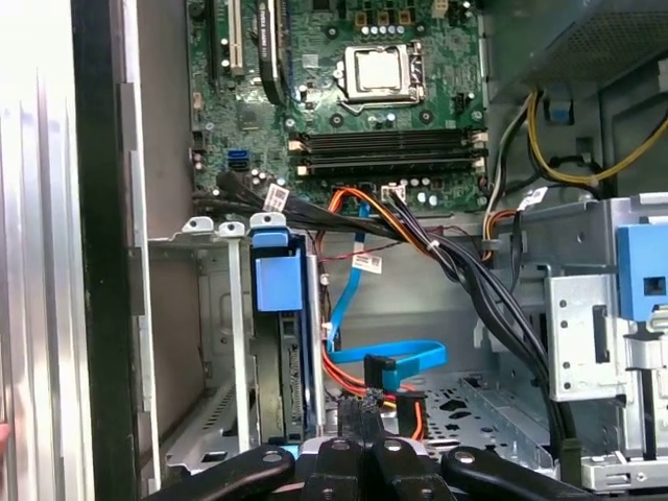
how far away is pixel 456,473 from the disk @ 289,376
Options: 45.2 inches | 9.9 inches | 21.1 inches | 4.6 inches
4.6 inches
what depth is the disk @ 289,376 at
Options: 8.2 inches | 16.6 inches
8.2 inches
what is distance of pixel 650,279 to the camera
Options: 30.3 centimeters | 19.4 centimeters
19.4 centimeters
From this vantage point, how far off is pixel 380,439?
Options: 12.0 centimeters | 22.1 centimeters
12.0 centimeters
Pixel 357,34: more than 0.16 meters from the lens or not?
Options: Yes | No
Yes
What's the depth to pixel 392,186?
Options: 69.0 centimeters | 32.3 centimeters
32.3 centimeters
